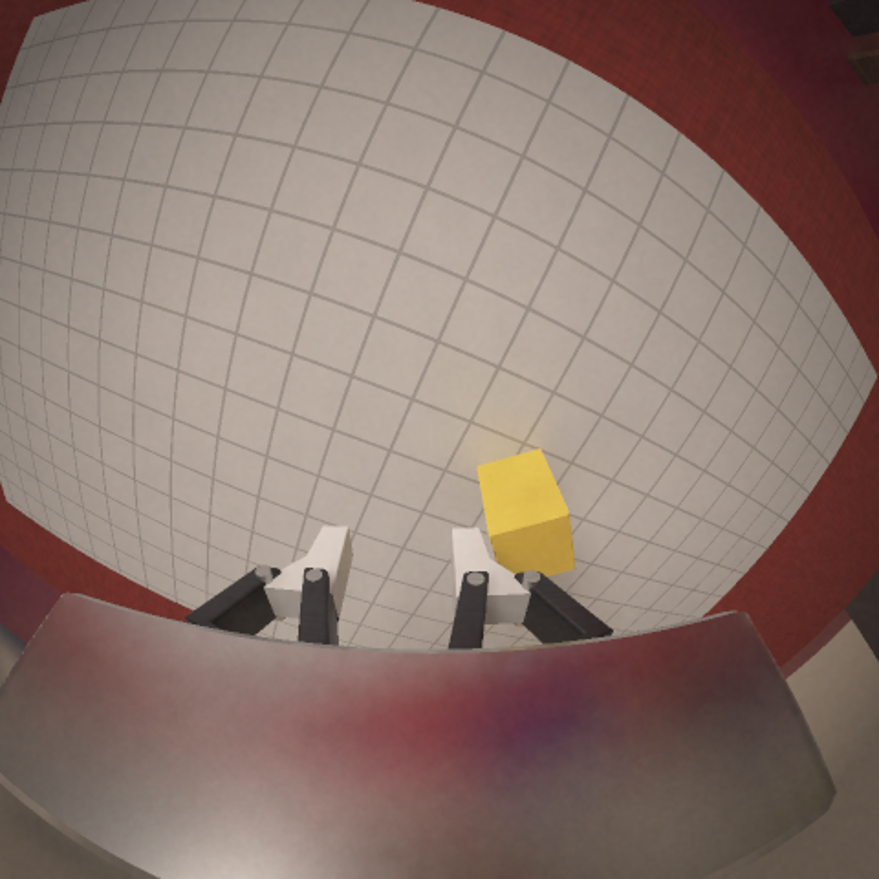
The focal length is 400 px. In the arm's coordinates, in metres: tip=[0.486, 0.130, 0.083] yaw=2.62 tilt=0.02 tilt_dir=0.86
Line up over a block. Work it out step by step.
Block: at (526, 515)
Spot straight below the gripper: (408, 466)
Error right in the image ≈ 0.042 m
Error up in the image ≈ 0.006 m, ignoring height (the point only appears below the landing spot because of the viewpoint)
Image right, in the arm's axes = (cos(yaw), sin(yaw)) = (cos(2.62), sin(2.62)) = (-0.867, 0.498)
Image up, in the arm's axes = (-sin(yaw), cos(yaw)) = (-0.498, -0.867)
Move = error right × image right + error up × image up = 0.042 × (-0.867, 0.498) + 0.006 × (-0.498, -0.867) = (-0.039, 0.016) m
Target = tip + move = (0.486, 0.130) + (-0.039, 0.016) = (0.447, 0.146) m
Length of the move = √((-0.039)² + 0.016²) = 0.042 m
Already lined up (within 0.02 m)? 0.042 ≥ 0.02, so no
